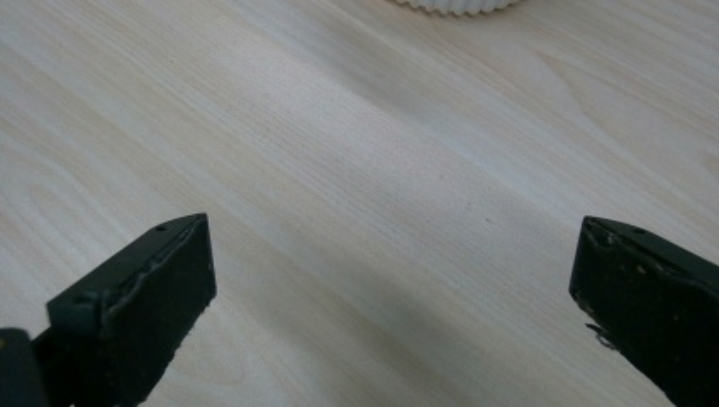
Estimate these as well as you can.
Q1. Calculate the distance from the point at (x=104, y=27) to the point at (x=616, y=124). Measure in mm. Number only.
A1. 255

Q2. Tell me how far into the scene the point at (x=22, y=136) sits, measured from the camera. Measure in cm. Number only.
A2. 16.9

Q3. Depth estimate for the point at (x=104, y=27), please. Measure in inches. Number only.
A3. 7.3

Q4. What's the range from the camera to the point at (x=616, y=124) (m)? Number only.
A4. 0.171

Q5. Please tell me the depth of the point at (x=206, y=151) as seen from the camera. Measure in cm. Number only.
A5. 16.7

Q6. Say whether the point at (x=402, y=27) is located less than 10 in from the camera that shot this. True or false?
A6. true

